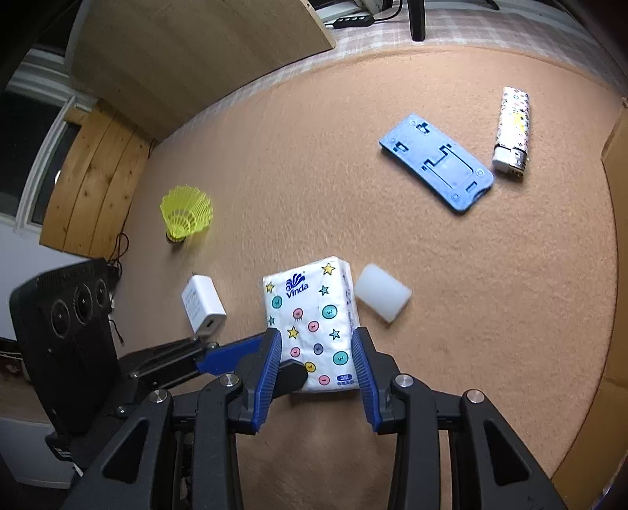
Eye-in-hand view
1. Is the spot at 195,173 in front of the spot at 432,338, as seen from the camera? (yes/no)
No
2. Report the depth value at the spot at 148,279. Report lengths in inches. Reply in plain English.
The estimated depth of the spot at 148,279 from the camera is 13.5 in.
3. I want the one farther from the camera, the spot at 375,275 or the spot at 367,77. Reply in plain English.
Between the spot at 367,77 and the spot at 375,275, the one that lies farther from the camera is the spot at 367,77.
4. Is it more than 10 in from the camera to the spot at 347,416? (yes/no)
No
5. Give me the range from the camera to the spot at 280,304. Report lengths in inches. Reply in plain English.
From the viewpoint of this photo, the spot at 280,304 is 5.6 in away.
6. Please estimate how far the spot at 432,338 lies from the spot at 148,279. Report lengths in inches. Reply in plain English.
The spot at 432,338 and the spot at 148,279 are 16.3 in apart.
